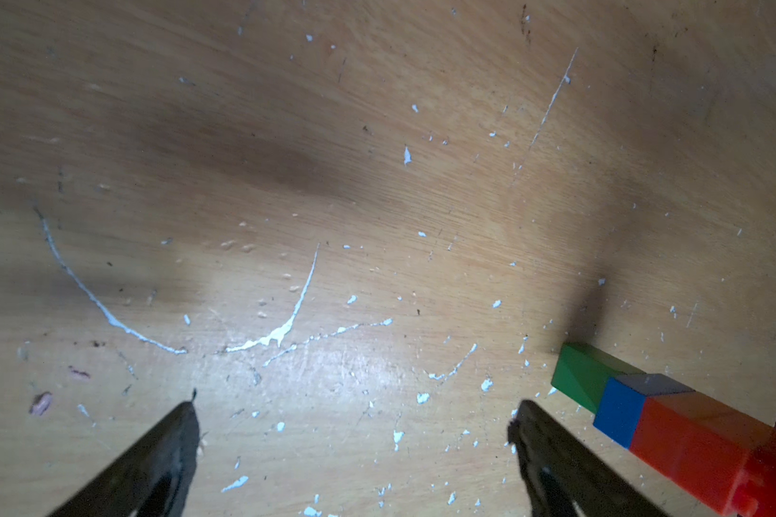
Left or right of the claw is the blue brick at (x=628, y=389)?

Right

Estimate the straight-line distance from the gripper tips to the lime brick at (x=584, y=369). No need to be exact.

Approx. 21 cm

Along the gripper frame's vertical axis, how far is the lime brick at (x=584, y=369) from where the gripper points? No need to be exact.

Down: 9 cm

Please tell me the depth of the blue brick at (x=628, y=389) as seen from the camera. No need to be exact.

Approx. 18 cm

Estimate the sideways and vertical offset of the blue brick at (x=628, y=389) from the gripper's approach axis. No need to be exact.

Right: 16 cm, down: 7 cm

